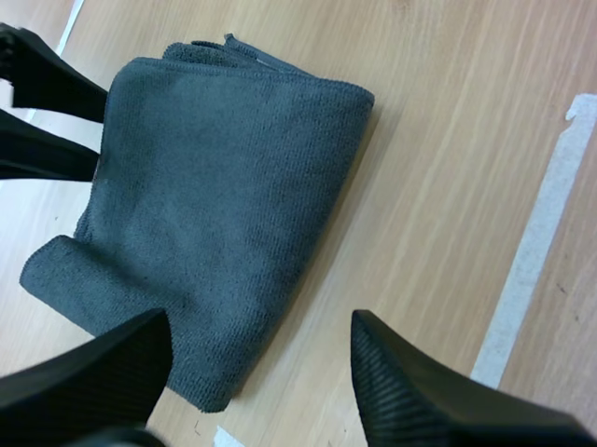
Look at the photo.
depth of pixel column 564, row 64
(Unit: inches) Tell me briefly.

Roughly 7 inches.

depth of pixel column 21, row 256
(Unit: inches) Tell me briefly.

Roughly 13 inches.

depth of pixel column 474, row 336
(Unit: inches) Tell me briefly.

Roughly 7 inches.

